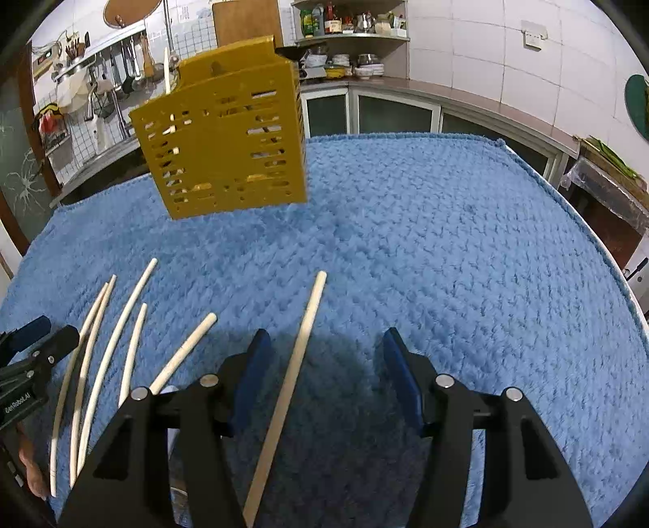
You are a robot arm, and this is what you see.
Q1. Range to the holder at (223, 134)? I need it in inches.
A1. ~6.8 inches

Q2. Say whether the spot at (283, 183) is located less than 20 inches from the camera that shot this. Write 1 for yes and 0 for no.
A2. 1

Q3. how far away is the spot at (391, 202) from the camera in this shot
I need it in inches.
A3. ~8.6 inches

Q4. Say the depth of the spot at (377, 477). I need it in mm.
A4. ~81 millimeters

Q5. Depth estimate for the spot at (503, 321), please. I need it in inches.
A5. ~5.1 inches

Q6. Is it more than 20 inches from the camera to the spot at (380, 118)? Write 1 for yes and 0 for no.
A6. 1

